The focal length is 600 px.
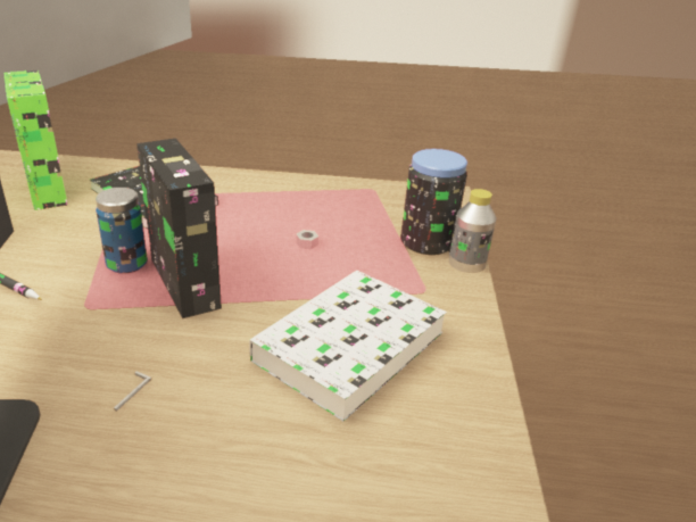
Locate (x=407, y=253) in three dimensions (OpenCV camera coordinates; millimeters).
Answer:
(96, -13, 972)

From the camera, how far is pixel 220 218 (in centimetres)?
103.1

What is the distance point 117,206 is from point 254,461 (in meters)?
0.41

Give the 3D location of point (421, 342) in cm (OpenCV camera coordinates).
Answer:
(9.1, 10.3, 75.6)

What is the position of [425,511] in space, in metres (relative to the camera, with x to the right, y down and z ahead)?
(0.073, 0.235, 0.568)

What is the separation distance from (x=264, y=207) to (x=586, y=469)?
3.593 feet

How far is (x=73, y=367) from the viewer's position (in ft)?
2.27

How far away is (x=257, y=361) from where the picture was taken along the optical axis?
0.72 meters

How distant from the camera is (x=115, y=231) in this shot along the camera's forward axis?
822 mm

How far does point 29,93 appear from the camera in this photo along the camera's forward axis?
36.72 inches

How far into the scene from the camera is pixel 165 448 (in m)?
0.60

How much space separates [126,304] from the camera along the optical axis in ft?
2.64

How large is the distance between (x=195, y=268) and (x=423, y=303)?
0.30 meters

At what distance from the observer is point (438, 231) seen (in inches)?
37.07

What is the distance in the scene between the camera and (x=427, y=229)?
941mm
